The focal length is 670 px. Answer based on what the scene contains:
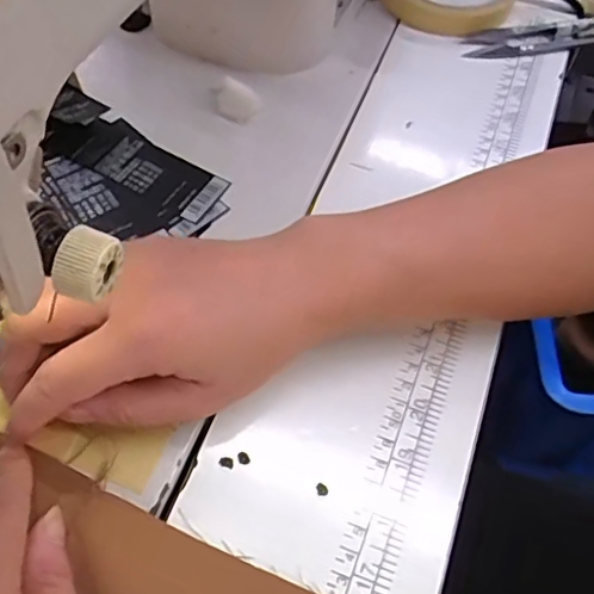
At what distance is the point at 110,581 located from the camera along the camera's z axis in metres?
0.25

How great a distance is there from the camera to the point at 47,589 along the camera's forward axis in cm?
23.0

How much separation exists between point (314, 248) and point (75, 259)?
124mm

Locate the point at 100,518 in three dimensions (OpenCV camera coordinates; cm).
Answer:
(-7.6, 8.6, 25.7)

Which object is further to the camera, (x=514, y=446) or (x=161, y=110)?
(x=514, y=446)

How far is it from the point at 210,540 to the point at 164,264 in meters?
0.11

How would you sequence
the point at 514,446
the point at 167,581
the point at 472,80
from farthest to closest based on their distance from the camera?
1. the point at 514,446
2. the point at 472,80
3. the point at 167,581

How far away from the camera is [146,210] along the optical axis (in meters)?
0.34

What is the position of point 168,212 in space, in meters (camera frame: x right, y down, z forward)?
(-0.067, -0.043, 0.343)

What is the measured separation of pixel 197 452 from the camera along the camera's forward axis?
28.2 centimetres

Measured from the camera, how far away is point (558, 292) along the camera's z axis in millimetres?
303

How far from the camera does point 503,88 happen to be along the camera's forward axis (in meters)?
0.41

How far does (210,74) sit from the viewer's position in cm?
39.4

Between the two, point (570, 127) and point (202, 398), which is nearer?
point (202, 398)

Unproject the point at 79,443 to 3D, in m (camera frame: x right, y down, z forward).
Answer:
(-0.092, 0.061, 0.277)

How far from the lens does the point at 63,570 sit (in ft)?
0.78

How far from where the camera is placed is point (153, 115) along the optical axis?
37.5cm

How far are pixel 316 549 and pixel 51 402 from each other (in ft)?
0.39

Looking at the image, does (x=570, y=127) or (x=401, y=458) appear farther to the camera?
(x=570, y=127)

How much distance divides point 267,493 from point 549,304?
15.2cm

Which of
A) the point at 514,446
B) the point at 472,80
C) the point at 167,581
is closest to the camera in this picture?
the point at 167,581

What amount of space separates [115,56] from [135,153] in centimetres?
6.1

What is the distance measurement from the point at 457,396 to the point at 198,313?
0.13 m
